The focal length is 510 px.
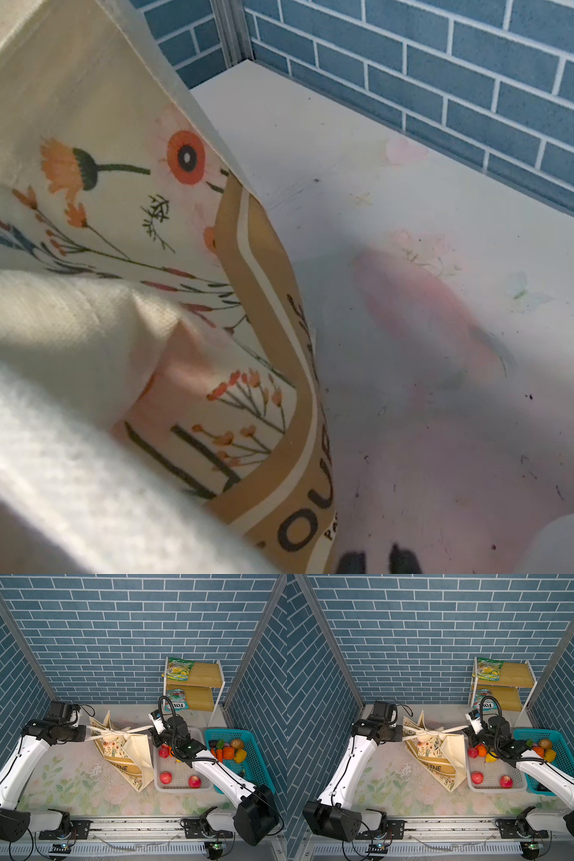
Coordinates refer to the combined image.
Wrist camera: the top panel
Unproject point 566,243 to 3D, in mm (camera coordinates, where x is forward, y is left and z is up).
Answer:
(457, -273, 39)

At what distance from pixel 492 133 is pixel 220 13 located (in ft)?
1.48

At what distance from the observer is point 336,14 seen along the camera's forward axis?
0.63 m

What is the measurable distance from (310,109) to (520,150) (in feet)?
0.90

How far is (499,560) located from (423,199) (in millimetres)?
333

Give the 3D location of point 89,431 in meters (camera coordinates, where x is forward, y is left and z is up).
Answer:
(0.065, 0.022, -0.016)

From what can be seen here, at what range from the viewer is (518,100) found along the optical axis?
48.6 centimetres

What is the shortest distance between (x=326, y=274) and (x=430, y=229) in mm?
115

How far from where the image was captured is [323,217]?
53.2cm

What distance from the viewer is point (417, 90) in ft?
1.93

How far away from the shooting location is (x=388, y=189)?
1.783 ft

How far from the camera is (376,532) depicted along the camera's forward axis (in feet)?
1.09

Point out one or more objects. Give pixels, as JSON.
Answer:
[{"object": "strap", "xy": [108, 480]}]

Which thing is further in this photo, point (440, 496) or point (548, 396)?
point (548, 396)

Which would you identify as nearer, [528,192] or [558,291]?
[558,291]

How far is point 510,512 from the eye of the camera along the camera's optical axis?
323mm

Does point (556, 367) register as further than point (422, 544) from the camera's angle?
Yes

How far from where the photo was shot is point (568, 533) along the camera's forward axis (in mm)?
216
